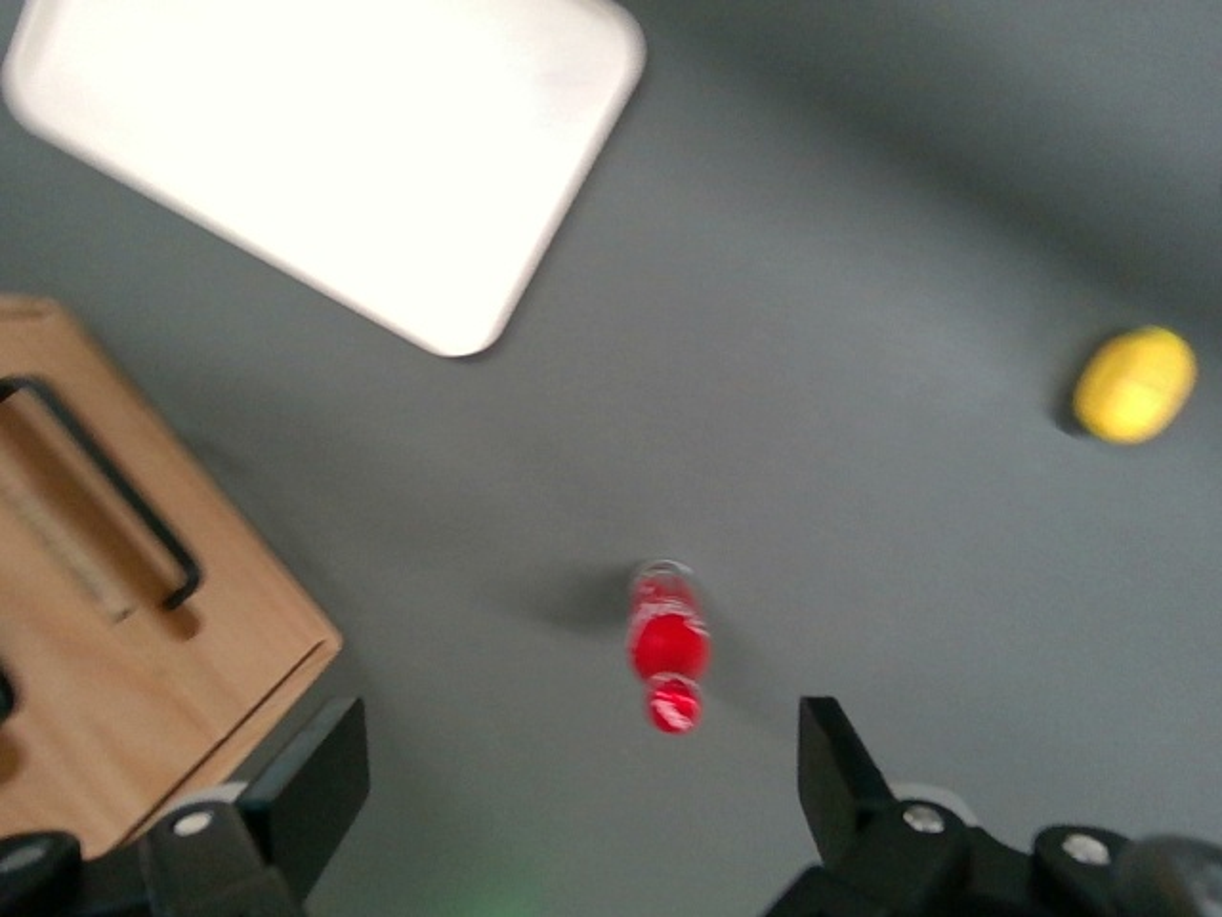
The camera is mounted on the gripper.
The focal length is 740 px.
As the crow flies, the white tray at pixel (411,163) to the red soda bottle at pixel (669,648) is 15.2 inches.
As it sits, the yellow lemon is 2.1 inches tall.
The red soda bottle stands 7.4 inches high.
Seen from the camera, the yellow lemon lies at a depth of 20.2 inches.
